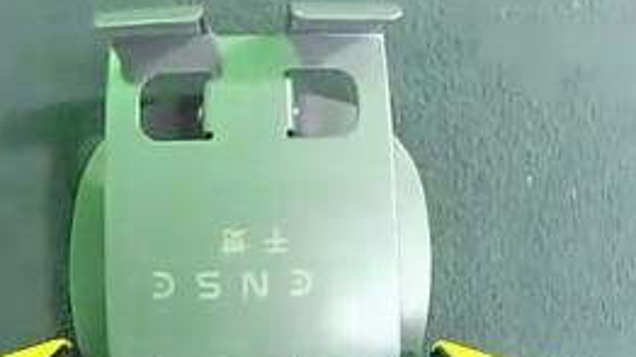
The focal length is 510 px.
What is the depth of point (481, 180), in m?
0.119
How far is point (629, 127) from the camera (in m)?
0.121
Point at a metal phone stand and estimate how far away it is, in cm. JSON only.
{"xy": [246, 248], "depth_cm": 9.7}
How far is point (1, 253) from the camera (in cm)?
11.6
